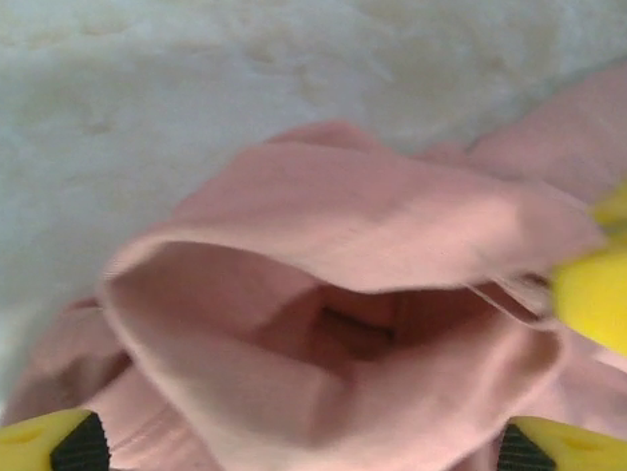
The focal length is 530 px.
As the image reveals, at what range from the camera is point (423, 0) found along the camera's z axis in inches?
12.18

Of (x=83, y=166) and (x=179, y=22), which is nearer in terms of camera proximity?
(x=83, y=166)

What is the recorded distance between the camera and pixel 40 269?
0.655 ft

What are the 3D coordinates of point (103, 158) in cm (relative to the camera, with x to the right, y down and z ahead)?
(-8.8, -3.2, 21.8)

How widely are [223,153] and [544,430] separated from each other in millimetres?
188

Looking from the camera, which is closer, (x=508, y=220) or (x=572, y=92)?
(x=508, y=220)

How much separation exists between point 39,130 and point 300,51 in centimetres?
13.0

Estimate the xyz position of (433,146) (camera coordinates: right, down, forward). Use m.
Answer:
(0.066, -0.048, 0.291)

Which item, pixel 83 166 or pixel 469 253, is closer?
pixel 469 253

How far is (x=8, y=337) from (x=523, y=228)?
7.15 inches

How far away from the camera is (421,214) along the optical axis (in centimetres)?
10.1

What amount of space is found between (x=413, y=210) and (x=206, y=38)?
18.5cm

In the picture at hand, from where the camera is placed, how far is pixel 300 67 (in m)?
0.266

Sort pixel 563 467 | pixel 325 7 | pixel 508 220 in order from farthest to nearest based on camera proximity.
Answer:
pixel 325 7 → pixel 508 220 → pixel 563 467

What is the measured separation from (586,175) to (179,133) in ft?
0.823

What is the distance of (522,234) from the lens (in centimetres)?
10.5

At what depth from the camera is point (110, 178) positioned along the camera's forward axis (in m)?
0.217

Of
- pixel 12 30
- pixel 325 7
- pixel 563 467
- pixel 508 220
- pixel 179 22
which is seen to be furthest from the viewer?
pixel 325 7

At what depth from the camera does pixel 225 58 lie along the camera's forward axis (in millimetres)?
250

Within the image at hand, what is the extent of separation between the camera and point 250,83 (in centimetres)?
25.3

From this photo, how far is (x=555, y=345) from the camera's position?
0.148 m

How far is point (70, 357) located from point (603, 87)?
36.4 centimetres

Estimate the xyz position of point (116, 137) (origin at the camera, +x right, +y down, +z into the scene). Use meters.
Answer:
(-0.084, -0.042, 0.222)
